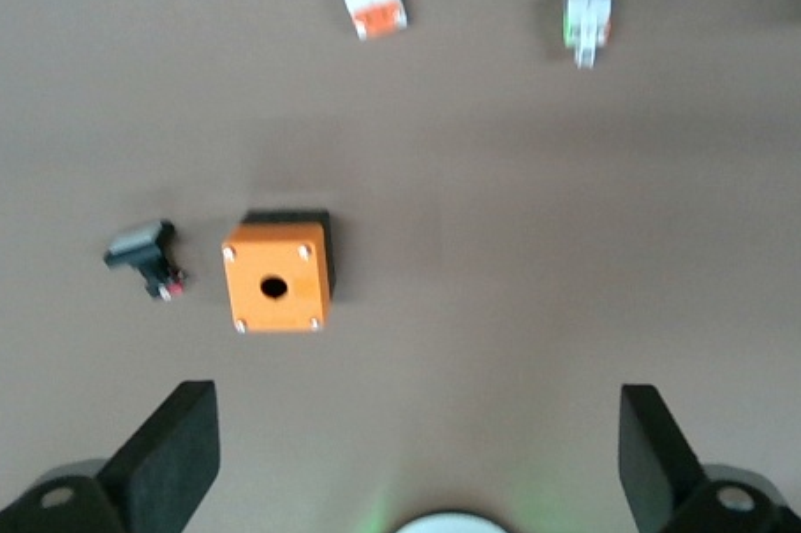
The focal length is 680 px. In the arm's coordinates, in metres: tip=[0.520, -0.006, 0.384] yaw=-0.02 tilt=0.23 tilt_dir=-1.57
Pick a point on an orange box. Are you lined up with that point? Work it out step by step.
Orange box: at (277, 254)
Spot straight below the gripper: (443, 89)
Gap right in the image ≈ -0.130 m
Gap up in the image ≈ -0.113 m
Image right, in the arm's axes = (cos(yaw), sin(yaw)) = (cos(-0.02), sin(-0.02)) = (1.000, -0.020)
Image up, in the arm's axes = (-sin(yaw), cos(yaw)) = (0.020, 1.000)
Move = gap right × image right + gap up × image up = -0.130 × (1.000, -0.020) + (-0.113) × (0.020, 1.000) = (-0.132, -0.110) m
Goal = tip + move = (0.520, -0.006) + (-0.132, -0.110) = (0.388, -0.116) m
Distance to move = √((-0.132)² + (-0.110)²) = 0.172 m
Lined up (within 0.02 m)? 0.172 ≥ 0.02, so no
